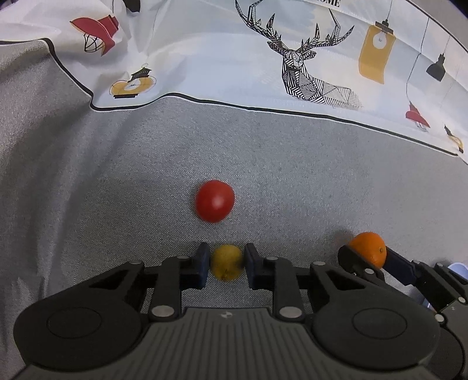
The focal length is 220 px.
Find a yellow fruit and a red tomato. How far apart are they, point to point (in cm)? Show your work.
Yellow fruit: at (226, 264), depth ≈ 14.7 cm
Red tomato: at (215, 195), depth ≈ 16.7 cm
Gap in the image plane ≈ 4.9 cm
Depth gap = 16.7 - 14.7 = 2.0 cm
Straight-line distance = √(gap in the image plane² + depth gap²) = √(4.9² + 2.0²) = 5.3 cm
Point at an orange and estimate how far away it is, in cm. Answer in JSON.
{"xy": [368, 244], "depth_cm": 15.2}
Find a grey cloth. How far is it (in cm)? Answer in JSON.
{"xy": [98, 190], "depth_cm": 18.2}
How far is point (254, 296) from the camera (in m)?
0.16
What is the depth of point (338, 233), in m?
0.19
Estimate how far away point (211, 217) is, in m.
0.17
